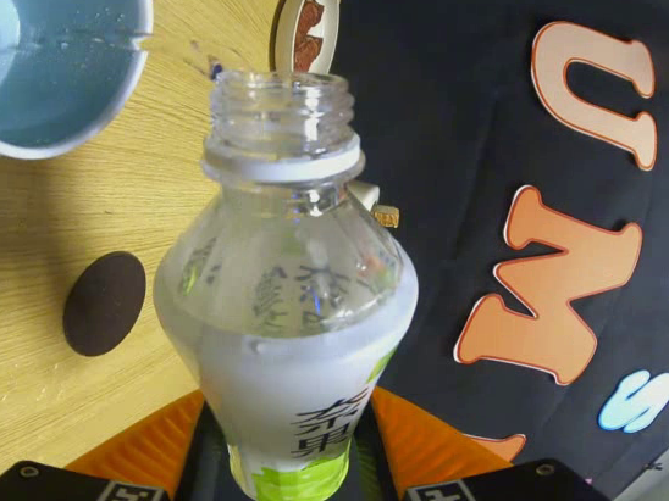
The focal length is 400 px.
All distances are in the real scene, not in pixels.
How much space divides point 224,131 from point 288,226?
0.083 feet

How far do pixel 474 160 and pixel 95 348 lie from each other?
1.996 feet

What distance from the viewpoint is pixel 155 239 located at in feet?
1.238

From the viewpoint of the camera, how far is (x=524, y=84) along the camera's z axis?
1.918ft

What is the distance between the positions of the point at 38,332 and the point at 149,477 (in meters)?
0.245

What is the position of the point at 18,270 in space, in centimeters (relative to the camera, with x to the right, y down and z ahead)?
(-21.7, 2.0, 21.5)

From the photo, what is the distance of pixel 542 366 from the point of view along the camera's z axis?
0.631 meters

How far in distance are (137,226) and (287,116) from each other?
0.321m

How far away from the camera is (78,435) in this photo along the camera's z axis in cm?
31.6

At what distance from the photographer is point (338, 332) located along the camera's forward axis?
79 mm

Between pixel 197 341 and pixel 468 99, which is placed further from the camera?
pixel 468 99

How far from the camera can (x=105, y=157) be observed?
0.884 feet

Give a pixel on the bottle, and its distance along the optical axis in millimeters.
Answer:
(287,282), 78 millimeters

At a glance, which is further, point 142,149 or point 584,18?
point 584,18

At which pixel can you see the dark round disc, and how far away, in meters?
(104, 304), 0.321 meters

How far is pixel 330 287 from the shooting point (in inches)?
3.16

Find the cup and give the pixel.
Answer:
(37,44)

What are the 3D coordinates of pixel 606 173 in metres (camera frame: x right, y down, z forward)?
(0.485, -0.142, 0.577)

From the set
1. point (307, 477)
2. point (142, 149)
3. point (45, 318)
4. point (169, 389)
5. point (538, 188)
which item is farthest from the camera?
point (538, 188)

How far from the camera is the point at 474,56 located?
0.593 meters
